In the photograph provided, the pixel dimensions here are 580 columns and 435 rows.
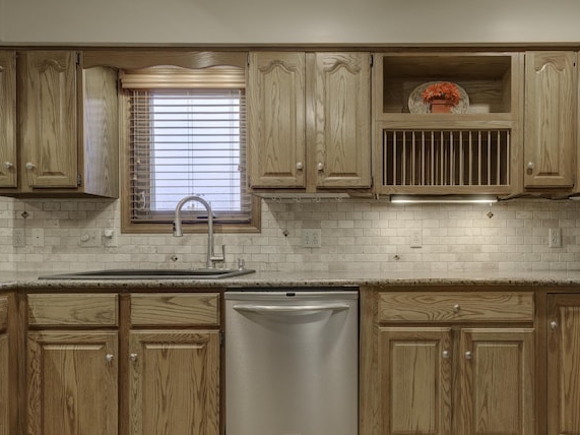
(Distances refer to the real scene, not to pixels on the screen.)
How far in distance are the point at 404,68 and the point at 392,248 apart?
104 cm

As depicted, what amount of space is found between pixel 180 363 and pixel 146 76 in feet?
5.55

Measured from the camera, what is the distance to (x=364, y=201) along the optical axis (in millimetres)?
2745

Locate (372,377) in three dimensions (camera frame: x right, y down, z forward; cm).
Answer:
(39, 75, 214)

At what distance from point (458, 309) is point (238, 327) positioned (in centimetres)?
103

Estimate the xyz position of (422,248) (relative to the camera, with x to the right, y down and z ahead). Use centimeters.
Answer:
(79, 18, 273)

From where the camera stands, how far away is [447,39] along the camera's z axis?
95.6 inches

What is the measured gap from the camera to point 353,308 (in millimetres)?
2130

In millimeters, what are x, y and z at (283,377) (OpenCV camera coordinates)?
(-29, 738, 2099)

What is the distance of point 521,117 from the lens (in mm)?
2415

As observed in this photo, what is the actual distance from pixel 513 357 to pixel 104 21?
2.66 m

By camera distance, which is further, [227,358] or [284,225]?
[284,225]

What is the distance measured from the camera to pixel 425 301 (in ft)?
7.04

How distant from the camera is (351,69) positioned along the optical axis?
242cm

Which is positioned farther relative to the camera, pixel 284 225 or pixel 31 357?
pixel 284 225

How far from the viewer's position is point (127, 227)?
2.75m

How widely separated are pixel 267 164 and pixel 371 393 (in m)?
1.24

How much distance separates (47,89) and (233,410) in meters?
1.91

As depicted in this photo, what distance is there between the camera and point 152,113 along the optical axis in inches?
110

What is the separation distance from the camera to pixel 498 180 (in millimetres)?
2517
